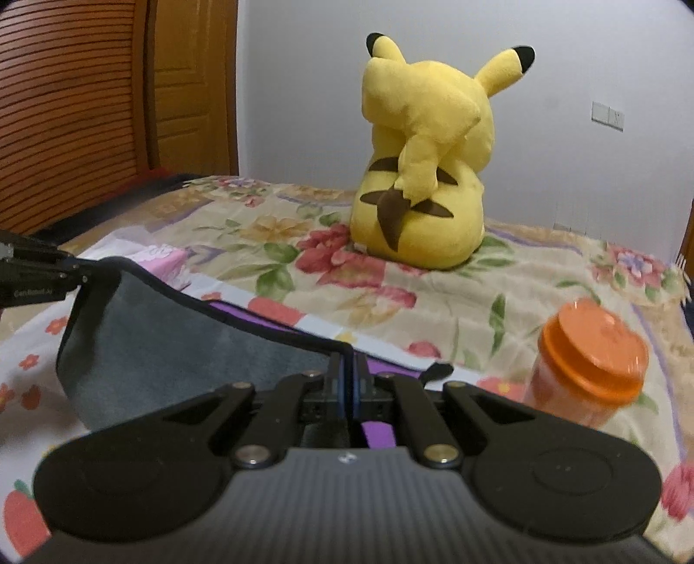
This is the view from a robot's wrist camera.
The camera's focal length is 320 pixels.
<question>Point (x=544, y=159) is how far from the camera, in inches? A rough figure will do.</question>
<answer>~46 in</answer>
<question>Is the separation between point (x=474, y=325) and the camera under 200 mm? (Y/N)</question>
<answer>N</answer>
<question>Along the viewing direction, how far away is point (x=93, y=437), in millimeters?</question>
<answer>~48 mm</answer>
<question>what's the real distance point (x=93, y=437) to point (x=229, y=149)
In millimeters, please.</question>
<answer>~1991 mm</answer>
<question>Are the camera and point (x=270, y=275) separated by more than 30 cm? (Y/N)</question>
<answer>Y</answer>
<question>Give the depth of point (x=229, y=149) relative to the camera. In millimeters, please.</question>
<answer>~1720 mm</answer>
